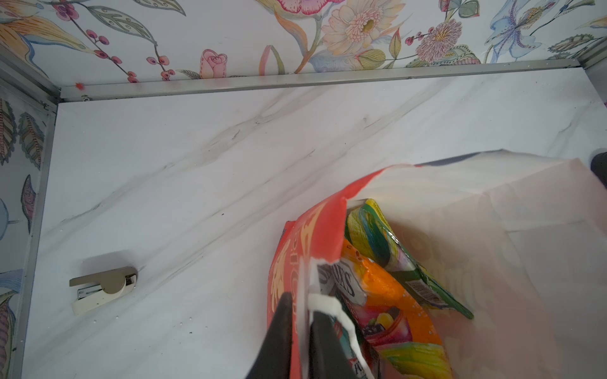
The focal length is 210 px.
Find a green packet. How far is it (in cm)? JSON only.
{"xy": [370, 233], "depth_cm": 19.5}
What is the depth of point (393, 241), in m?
0.18
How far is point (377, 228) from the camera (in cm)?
18.6
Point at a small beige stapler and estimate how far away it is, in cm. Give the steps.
Pixel: (117, 280)
Edge pixels: (100, 272), (107, 301)
Span in the image = √((107 − 100)² + (301 − 272)²) = 30 px
Physical span ≈ 3.4 cm
Depth = focal length × physical span ÷ span in the image = 210 × 3.4 ÷ 30 = 23.8 cm
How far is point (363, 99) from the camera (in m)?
0.41
